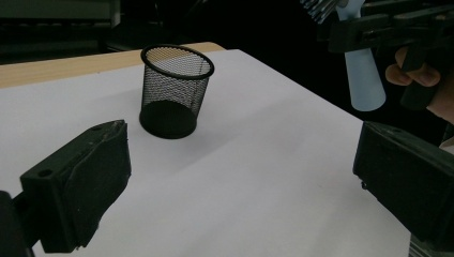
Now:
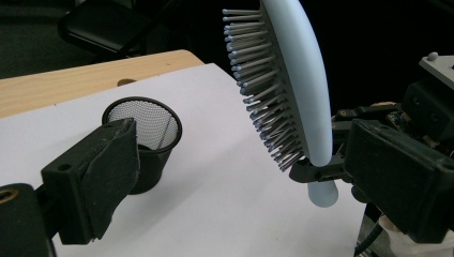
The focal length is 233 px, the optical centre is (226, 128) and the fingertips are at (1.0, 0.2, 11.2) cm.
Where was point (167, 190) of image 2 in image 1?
[202, 138]
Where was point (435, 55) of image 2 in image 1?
out of view
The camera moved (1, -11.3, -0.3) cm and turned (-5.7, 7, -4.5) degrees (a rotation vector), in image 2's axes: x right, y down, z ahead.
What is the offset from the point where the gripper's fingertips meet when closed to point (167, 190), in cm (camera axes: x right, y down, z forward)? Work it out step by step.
Same point in image 1: (202, 138)
Lens distortion: small
Corrected for the turn = (202, 138) rotated by (5.7, -7, 4.5) degrees = (173, 112)
Shift in y = 112 - 190 = -78 px
Pixels from centre = 112 - 128 = -16 px
Depth = (focal length * move down - pixels from centre * move ahead) / shift = (233 * (-11.3) - (-16) * (-0.3)) / (-78) = (-2632.9 - 4.8) / (-78) = -2637.7 / (-78) = 33.8 cm
Right of the camera = (x - centre x) * depth / focal length = (167 - 226) * 33.8 / 233 = -8.6 cm
Down from the camera = (y - centre y) * depth / focal length = (190 - 128) * 33.8 / 233 = 9.0 cm
From the fingertips = (right, down, depth) - fingertips = (-8.6, 9.0, 33.8) - (1.0, 0.2, 11.2) = (-9.6, 8.8, 22.6) cm
Between the fingers? no
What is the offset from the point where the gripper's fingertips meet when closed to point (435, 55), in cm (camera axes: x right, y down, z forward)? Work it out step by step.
Same point in image 1: out of view, so can't triangulate
Estimated depth: about 16.5 cm
Right of the camera: about 14.9 cm
Down from the camera: about -5.3 cm
From the fingertips = (right, down, depth) - fingertips = (14.9, -5.3, 16.5) - (1.0, 0.2, 11.2) = (13.9, -5.5, 5.3) cm
Between the fingers? no
